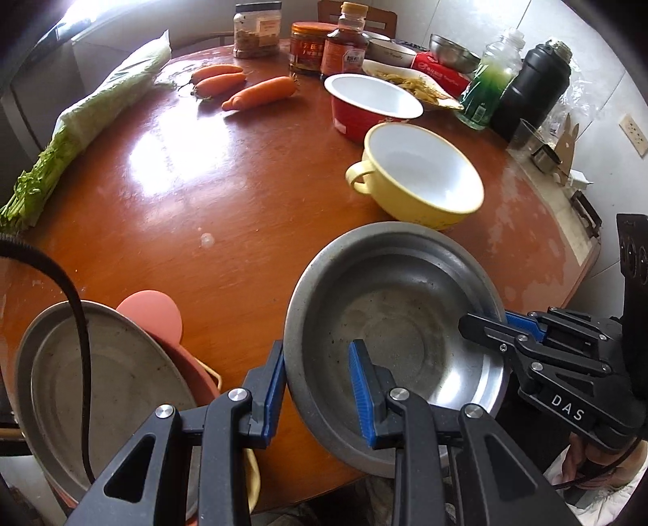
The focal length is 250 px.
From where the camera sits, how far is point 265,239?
0.591 feet

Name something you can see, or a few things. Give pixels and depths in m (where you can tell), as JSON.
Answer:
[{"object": "steel bowl", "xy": [389, 332], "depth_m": 0.158}, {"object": "steel plate", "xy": [101, 389]}, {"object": "black cable", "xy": [84, 338]}, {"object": "black flask", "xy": [531, 89]}, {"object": "red bowl", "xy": [373, 105]}, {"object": "yellow handled bowl", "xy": [421, 178], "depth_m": 0.220}]

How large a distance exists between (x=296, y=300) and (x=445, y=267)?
10.5 cm

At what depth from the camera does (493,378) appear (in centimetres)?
12.5

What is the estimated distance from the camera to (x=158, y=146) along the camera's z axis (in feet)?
0.679

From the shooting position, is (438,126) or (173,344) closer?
(173,344)

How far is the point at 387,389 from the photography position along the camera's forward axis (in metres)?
0.084

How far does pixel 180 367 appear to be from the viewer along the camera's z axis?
0.109m

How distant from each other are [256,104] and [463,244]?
0.284 m

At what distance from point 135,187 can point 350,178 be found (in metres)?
0.208

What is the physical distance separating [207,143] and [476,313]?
0.957 ft

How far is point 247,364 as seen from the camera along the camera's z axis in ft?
0.481

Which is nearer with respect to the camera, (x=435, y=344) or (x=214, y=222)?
(x=435, y=344)

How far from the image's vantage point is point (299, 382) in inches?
4.10

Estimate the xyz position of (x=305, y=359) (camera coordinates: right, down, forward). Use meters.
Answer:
(-0.008, 0.036, 0.112)

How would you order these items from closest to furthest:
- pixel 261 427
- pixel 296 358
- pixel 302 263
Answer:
pixel 261 427, pixel 296 358, pixel 302 263

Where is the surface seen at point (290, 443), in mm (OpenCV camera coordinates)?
(-19, 101, 131)

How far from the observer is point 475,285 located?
0.482 feet
